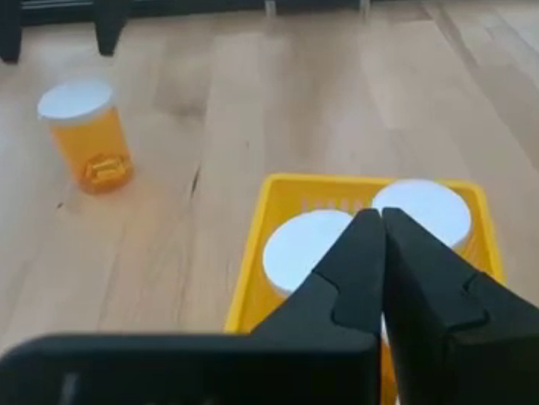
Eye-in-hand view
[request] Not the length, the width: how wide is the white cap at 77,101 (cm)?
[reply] 4.4 centimetres
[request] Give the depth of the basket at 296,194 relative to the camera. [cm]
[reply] 26.5 centimetres
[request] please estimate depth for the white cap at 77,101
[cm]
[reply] 30.0 centimetres
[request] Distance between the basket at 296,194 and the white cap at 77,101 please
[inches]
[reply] 5.9 inches
